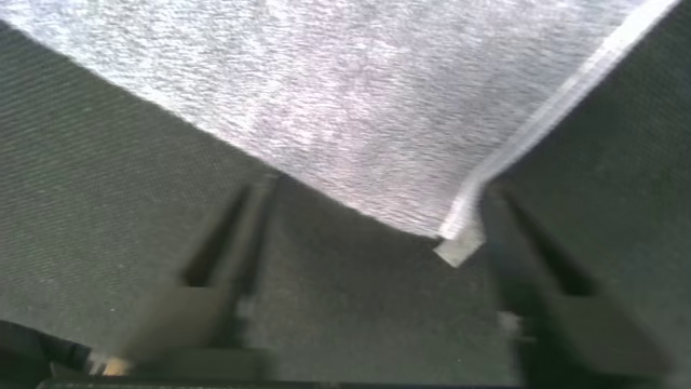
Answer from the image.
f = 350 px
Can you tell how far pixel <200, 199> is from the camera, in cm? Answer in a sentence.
The depth of pixel <200, 199> is 13.6 cm.
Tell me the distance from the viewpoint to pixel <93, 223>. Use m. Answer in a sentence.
The range from the camera to pixel <93, 223> is 0.146 m.
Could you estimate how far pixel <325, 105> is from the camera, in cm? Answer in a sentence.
In camera coordinates, pixel <325, 105> has a depth of 11.0 cm.
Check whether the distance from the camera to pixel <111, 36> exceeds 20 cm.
no
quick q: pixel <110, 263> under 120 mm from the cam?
no
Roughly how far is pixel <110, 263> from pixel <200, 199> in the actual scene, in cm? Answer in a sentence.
Measured point to point, pixel <110, 263> and pixel <200, 199> are 6.3 cm apart.
